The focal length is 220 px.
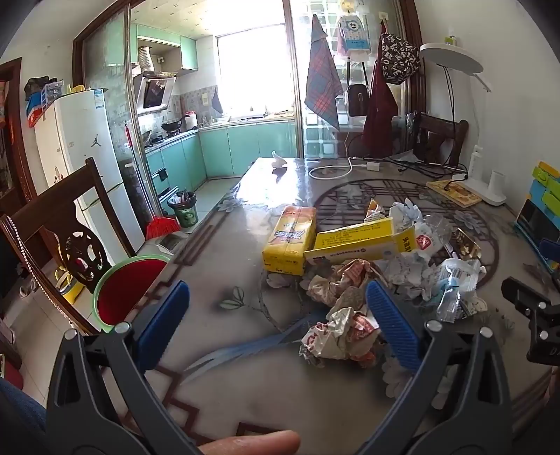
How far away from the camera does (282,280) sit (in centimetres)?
28.8

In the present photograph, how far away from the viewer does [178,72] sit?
2335 mm

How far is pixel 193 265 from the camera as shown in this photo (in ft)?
1.07

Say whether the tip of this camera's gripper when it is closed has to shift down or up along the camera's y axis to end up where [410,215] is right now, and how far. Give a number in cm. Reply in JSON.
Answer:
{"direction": "up", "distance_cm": 4.3}

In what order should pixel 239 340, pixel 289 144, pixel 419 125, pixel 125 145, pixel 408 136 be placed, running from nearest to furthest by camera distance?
pixel 239 340, pixel 419 125, pixel 408 136, pixel 125 145, pixel 289 144

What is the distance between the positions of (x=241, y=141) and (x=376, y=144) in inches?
77.82

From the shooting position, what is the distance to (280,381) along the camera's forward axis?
16.7 cm

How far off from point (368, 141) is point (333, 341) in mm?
1152

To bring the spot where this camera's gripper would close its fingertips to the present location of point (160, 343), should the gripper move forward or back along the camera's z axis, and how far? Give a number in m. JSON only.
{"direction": "back", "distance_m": 0.059}

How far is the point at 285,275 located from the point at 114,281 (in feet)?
1.52

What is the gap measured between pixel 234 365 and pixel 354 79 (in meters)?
1.30

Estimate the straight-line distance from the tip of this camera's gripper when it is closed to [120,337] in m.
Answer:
0.10

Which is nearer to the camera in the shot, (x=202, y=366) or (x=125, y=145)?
(x=202, y=366)

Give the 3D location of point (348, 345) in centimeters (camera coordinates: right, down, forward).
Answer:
(5.8, 10.5, 15.1)

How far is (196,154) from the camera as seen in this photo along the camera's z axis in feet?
8.58

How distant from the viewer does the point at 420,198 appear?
455 millimetres

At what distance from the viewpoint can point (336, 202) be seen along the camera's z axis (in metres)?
0.47

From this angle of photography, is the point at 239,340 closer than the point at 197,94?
Yes

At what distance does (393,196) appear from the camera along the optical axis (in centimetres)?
47.3

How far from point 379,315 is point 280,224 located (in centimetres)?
25.5

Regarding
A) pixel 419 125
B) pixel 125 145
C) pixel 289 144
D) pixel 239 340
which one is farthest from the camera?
pixel 289 144

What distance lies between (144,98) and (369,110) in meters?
2.45

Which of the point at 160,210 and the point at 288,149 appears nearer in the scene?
the point at 160,210

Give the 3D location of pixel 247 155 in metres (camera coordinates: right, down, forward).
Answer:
(-0.418, -0.852, 2.748)

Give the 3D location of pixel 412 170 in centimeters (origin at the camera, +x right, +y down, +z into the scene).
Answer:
(46.3, -17.2, 63.1)

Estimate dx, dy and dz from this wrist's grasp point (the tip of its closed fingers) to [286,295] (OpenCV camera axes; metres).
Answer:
(0.010, 0.061, 0.134)

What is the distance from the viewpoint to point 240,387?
0.16 meters
